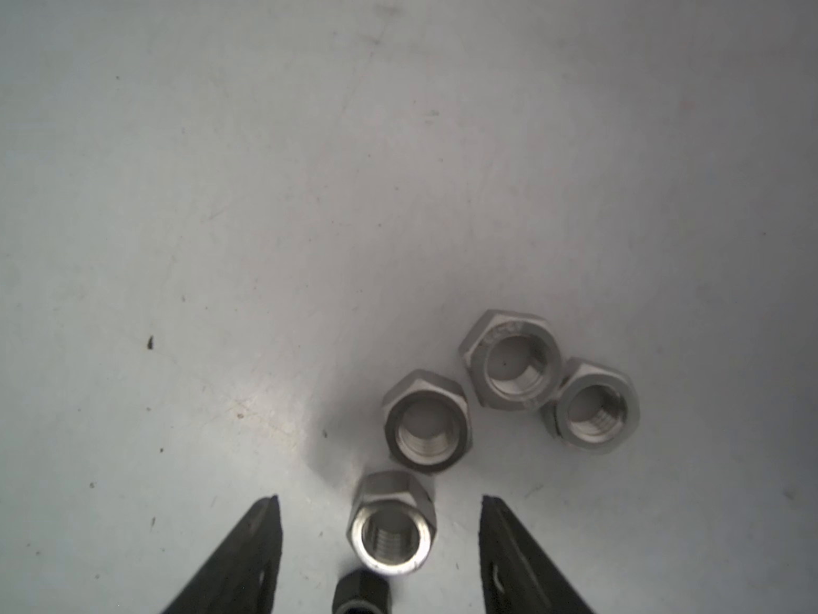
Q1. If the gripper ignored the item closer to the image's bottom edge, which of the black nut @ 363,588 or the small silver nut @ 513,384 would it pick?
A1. The small silver nut.

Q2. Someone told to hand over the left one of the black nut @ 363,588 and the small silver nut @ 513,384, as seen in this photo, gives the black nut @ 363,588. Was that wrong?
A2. No.

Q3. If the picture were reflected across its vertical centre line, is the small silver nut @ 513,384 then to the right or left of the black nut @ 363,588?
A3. Left.

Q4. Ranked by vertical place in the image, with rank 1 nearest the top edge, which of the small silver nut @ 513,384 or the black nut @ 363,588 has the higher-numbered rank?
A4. The black nut.

